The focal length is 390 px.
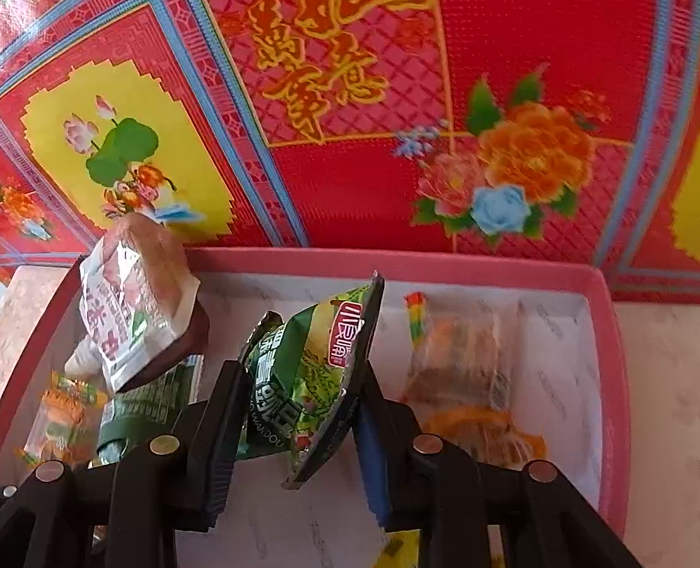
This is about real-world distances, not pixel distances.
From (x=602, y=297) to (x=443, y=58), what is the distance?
10.1 centimetres

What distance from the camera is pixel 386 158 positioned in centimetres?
12.7

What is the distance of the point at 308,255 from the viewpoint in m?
0.165

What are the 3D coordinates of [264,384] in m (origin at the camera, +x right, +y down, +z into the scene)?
(-0.022, 0.026, 0.097)

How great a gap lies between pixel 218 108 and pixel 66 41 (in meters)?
0.071

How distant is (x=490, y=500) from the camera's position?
69 millimetres

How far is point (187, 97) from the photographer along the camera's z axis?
117 millimetres

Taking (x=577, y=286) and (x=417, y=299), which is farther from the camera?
(x=417, y=299)

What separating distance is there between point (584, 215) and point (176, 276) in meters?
0.169

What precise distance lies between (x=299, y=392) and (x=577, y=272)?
112 millimetres

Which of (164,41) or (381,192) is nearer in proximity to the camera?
(164,41)

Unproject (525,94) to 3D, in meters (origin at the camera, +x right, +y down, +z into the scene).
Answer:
(0.053, -0.054, 0.096)

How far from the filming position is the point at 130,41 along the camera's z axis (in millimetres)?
97

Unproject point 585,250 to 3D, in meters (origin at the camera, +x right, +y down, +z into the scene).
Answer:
(0.100, -0.013, 0.141)

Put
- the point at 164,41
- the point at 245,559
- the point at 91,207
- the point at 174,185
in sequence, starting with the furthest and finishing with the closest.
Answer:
1. the point at 91,207
2. the point at 174,185
3. the point at 245,559
4. the point at 164,41

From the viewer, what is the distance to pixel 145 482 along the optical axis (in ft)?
0.200

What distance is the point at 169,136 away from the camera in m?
0.133

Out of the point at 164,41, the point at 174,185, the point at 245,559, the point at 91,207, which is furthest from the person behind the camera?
the point at 91,207

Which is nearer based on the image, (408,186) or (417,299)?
(408,186)

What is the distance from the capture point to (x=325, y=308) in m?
0.103

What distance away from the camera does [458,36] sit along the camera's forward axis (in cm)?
8.7

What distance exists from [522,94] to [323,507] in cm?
15.4

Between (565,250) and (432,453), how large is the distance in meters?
0.109
